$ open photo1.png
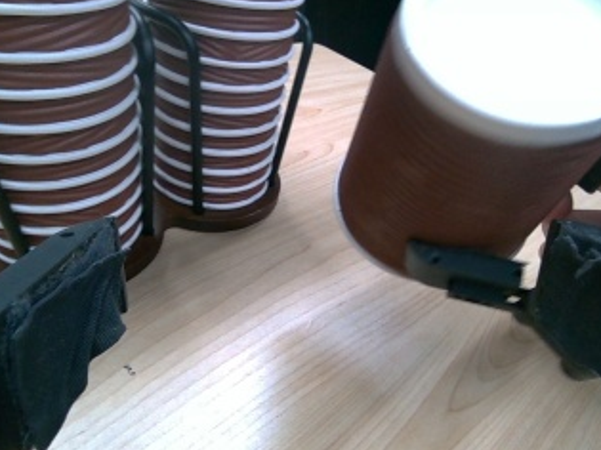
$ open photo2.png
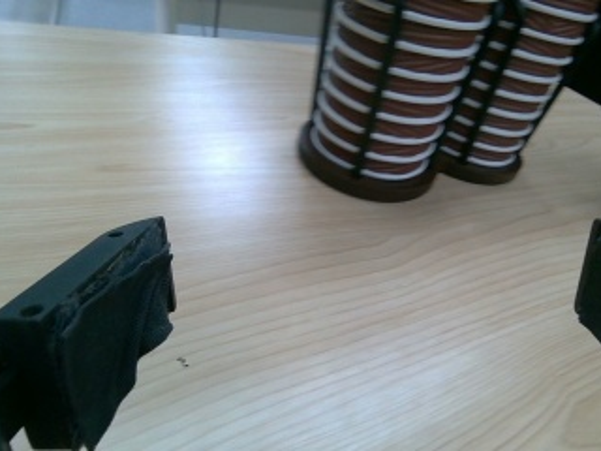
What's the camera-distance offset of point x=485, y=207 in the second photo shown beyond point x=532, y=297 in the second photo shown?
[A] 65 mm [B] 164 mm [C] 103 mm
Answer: [A] 65 mm
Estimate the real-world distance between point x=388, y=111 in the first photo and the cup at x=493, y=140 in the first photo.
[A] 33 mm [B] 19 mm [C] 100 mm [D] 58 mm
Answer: [A] 33 mm
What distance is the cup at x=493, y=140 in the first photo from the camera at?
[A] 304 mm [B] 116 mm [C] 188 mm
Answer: [B] 116 mm
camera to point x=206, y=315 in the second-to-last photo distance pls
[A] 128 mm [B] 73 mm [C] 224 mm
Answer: [C] 224 mm
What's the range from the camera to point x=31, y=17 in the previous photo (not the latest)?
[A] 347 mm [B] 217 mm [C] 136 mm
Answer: [C] 136 mm
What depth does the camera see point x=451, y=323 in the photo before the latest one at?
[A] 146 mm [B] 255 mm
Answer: [B] 255 mm
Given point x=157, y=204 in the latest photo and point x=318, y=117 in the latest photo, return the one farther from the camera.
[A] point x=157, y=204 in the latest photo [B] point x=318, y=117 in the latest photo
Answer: [B] point x=318, y=117 in the latest photo
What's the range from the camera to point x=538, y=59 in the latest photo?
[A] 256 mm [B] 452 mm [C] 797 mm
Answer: [A] 256 mm
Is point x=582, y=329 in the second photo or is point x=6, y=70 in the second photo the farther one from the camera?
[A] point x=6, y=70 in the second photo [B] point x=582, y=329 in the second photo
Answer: [A] point x=6, y=70 in the second photo
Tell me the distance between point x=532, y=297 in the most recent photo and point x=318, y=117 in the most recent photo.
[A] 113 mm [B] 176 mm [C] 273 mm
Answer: [B] 176 mm
